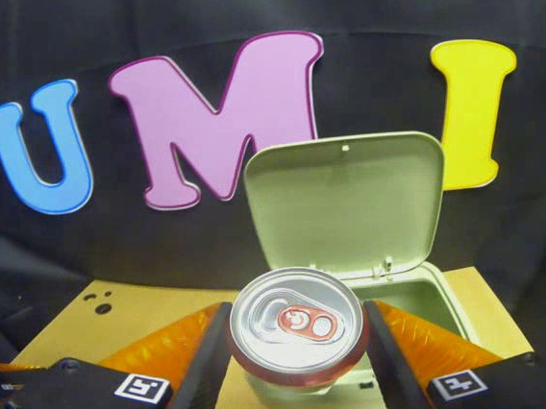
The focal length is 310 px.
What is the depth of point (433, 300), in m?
0.307
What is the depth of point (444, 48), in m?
0.384
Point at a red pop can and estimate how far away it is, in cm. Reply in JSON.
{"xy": [299, 321], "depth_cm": 12.0}
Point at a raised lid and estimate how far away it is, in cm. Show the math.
Position in the image: (344, 201)
Opposite edges: (254, 218), (441, 201)
Span in the image = sqrt((441 - 254)^2 + (218 - 201)^2) = 188 px
Actual span ≈ 19.3 cm
Distance = focal length * actual span / span in the image = 310 * 19.3 / 188 = 31.8 cm
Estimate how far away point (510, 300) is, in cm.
64.7
